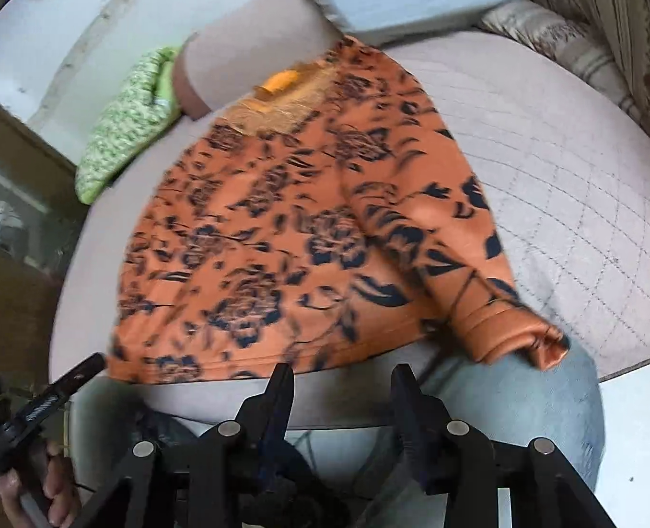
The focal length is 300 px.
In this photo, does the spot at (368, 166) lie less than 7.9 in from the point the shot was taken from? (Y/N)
N

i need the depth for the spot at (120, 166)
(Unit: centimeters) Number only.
70.4

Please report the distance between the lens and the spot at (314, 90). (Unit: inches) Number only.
16.8

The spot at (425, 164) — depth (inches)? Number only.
8.5

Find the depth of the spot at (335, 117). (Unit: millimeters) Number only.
335

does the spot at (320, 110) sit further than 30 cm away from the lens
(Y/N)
Y

